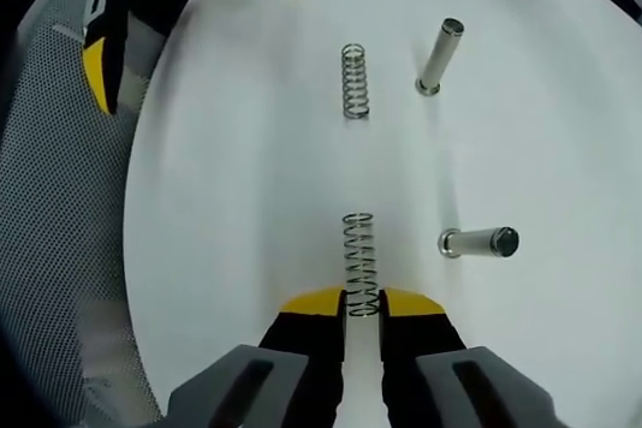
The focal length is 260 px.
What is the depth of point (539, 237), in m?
0.131
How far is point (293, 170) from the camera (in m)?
0.142
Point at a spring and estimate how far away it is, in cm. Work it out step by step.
Pixel: (358, 225)
Opposite edges: (345, 265), (374, 264)
Size in the image = √((374 - 345)² + (265 - 264)²) = 29 px
Real size ≈ 1.5 cm
Distance from the camera = focal length · real size / size in the image = 260 · 1.5 / 29 = 13.4 cm
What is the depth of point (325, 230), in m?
0.134
